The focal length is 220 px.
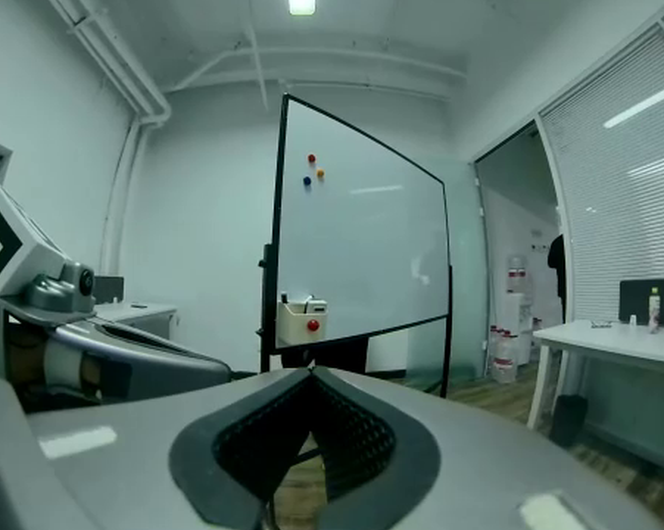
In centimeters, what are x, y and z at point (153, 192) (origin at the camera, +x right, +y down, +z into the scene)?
(-187.0, -77.6, 186.0)

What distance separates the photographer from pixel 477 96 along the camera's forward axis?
1.97m

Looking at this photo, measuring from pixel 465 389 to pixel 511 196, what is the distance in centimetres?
228.0

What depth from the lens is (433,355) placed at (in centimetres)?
204.3

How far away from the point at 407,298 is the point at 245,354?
1683 mm

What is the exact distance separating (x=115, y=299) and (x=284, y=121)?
7.209 ft

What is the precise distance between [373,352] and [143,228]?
268.7 cm

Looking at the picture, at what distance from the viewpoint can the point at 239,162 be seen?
206.7cm

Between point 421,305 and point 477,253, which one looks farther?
point 477,253

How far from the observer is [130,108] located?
4.724ft

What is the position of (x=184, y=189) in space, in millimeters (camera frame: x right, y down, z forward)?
(-1512, -790, 1940)

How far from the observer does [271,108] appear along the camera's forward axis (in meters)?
2.16

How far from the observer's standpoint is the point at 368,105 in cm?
230.9

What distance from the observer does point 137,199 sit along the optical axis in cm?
180.8

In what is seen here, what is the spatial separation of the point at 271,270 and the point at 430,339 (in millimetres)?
1971

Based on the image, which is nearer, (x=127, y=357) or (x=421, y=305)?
(x=127, y=357)

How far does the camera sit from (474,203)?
2221mm

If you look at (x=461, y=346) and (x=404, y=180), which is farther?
(x=461, y=346)

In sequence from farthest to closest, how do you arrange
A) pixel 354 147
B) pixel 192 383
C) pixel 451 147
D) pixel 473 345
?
pixel 451 147 → pixel 473 345 → pixel 354 147 → pixel 192 383

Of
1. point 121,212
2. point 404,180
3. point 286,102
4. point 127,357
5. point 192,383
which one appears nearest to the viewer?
point 127,357

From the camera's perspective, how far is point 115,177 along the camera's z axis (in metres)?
1.49

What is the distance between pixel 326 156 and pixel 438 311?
106.1 centimetres

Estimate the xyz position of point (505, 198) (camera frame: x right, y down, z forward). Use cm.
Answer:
(213.4, -80.3, 230.0)
